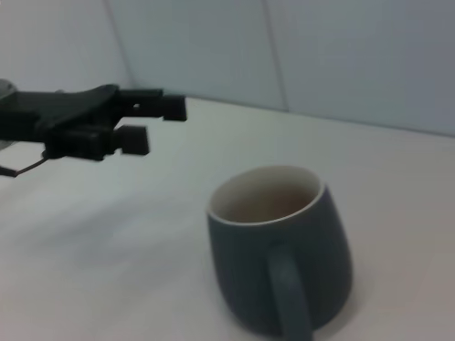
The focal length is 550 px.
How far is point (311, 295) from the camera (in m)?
0.35
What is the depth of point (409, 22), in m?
0.53
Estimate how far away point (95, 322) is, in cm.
43.7
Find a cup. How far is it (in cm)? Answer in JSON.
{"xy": [281, 259], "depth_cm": 33.1}
